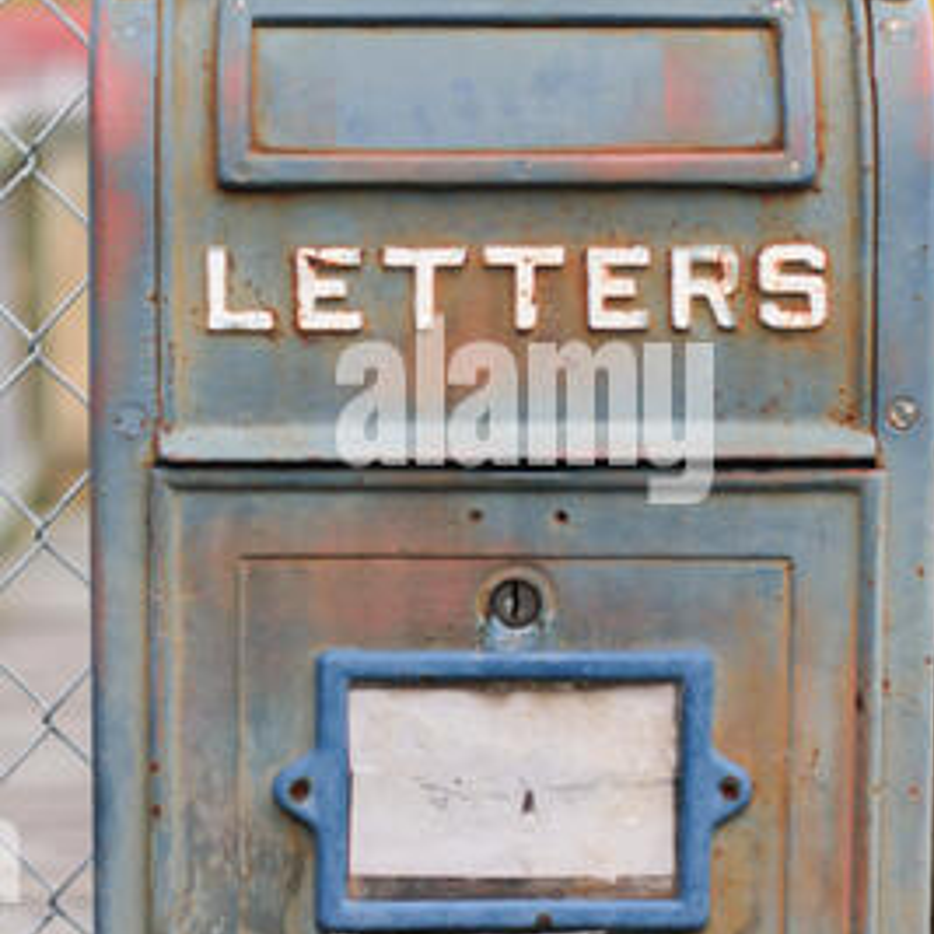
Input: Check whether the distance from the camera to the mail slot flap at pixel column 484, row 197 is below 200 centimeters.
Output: yes
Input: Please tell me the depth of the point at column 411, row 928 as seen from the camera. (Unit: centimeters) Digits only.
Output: 109.8
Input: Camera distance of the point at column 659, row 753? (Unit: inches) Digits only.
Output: 43.4
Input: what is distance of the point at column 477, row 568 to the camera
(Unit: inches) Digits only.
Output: 43.2
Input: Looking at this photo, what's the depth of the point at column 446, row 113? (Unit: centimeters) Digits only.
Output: 109.2
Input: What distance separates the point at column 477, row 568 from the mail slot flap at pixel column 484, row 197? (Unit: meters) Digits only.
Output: 0.142
